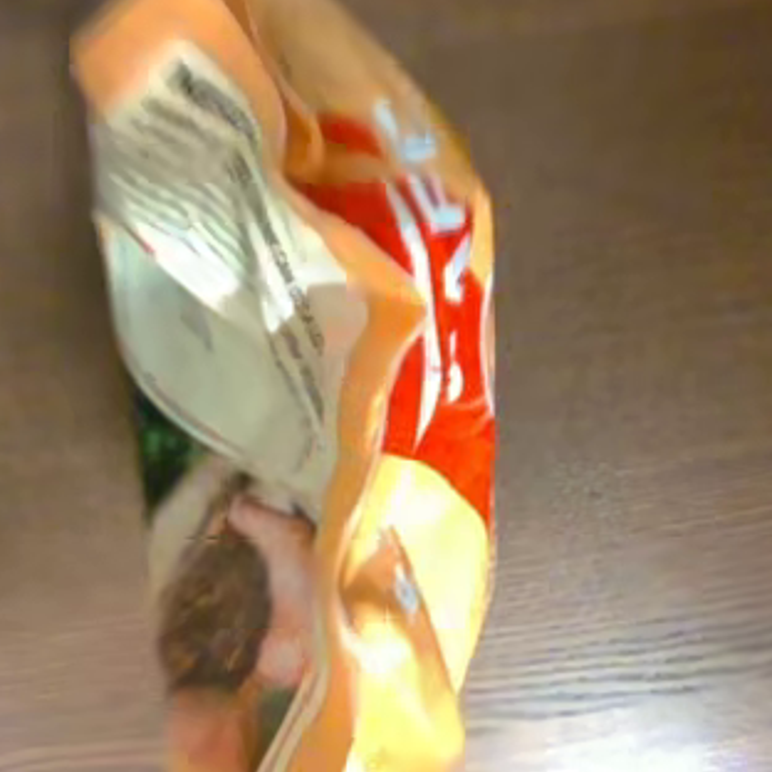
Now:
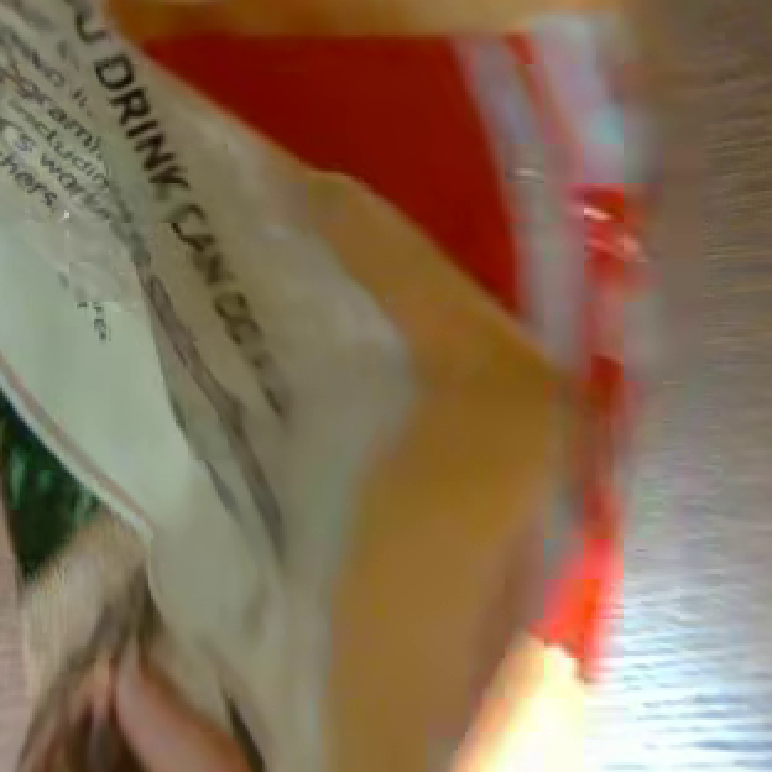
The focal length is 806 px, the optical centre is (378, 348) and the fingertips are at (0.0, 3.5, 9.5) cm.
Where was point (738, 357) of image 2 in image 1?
[607, 386]
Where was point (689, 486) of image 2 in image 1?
[585, 479]
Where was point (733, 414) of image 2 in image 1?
[608, 427]
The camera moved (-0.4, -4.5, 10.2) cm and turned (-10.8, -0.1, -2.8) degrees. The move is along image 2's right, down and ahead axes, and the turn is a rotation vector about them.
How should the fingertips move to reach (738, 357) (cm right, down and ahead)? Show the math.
Match in image 1: (607, 386)
Lens distortion: small
Without the rotation = (607, 386) rotated by (10.8, 0.1, 2.8) degrees = (612, 245)
Shift in x = 612 − 738 = -126 px
Pixels from centre = 612 − 378 = 234 px
Depth = (focal length × move right − pixels from centre × move ahead) ÷ shift = (806 × (-0.4) − 234 × 10.2) ÷ (-126) = (-322.4 − 2386.8) ÷ (-126) = -2709.2 ÷ (-126) = 21.5 cm
Right of the camera = (x − centre x) × depth ÷ focal length = (738 − 378) × 21.5 ÷ 806 = 9.6 cm
Down from the camera = (y − centre y) × depth ÷ focal length = (357 − 348) × 21.5 ÷ 806 = 0.2 cm
Offset = (right, down, depth) − fingertips = (9.6, 0.2, 21.5) − (0.0, 3.5, 9.5) = (9.6, -3.3, 12.0) cm
Would the fingertips close on that exact spot? no
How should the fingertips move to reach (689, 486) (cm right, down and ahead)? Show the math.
Match in image 1: (585, 479)
Lens distortion: small
Without the rotation = (585, 479) rotated by (10.8, 0.1, 2.8) degrees = (581, 336)
Shift in y = 336 − 486 = -150 px
Pixels from centre = 336 − 348 = -12 px
Depth = (focal length × move down − pixels from centre × move ahead) ÷ shift = (806 × (-4.5) − (-12) × 10.2) ÷ (-150) = (-3627 − (-122.4)) ÷ (-150) = -3504.6 ÷ (-150) = 23.4 cm
Right of the camera = (x − centre x) × depth ÷ focal length = (689 − 378) × 23.4 ÷ 806 = 9.0 cm
Down from the camera = (y − centre y) × depth ÷ focal length = (486 − 348) × 23.4 ÷ 806 = 4.0 cm
Offset = (right, down, depth) − fingertips = (9.0, 4.0, 23.4) − (0.0, 3.5, 9.5) = (9.0, 0.5, 13.9) cm
Would the fingertips close on that exact spot? no
